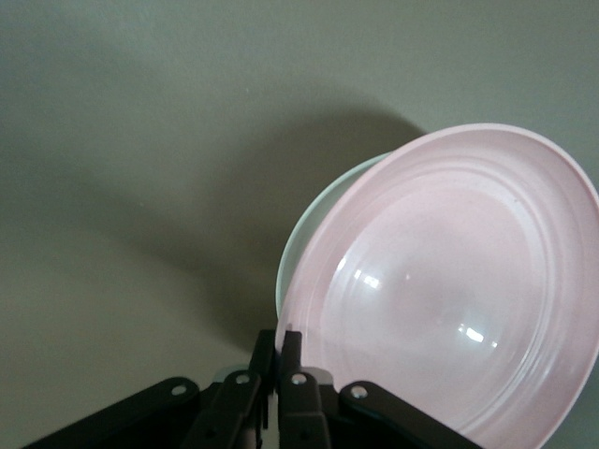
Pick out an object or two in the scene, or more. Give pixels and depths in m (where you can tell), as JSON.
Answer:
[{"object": "pale plate", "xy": [303, 239]}, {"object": "pink plate", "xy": [450, 289], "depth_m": 0.177}]

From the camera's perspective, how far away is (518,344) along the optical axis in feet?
0.610

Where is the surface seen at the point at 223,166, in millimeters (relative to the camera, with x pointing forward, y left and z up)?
(237, 52, 41)

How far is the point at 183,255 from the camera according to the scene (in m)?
0.251

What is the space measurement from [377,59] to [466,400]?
20.6cm

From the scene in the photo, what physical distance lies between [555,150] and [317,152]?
0.132 m

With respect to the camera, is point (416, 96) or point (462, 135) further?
point (416, 96)

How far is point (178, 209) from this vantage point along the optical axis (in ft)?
0.792

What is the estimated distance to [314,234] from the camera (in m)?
0.153

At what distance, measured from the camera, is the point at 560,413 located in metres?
0.183

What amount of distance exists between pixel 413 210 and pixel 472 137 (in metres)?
0.039

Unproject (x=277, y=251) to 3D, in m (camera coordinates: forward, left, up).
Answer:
(0.257, 0.018, -0.016)

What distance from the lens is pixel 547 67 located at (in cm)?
24.3

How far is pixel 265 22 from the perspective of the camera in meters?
0.216

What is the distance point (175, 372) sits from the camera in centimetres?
27.5

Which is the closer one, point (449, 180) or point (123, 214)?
point (449, 180)

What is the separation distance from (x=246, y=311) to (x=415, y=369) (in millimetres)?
130

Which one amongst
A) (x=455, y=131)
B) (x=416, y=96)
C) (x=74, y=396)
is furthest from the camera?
(x=74, y=396)
